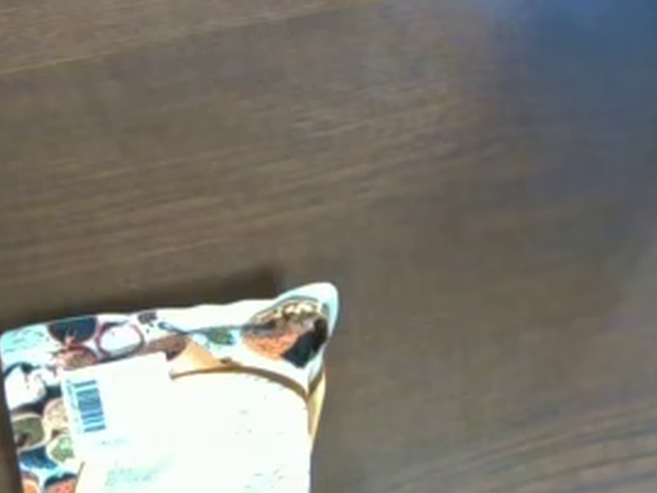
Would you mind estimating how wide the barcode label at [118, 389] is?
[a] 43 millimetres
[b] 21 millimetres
[a] 43 millimetres
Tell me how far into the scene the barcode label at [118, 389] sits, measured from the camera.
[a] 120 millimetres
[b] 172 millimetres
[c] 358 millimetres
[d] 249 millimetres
[c] 358 millimetres
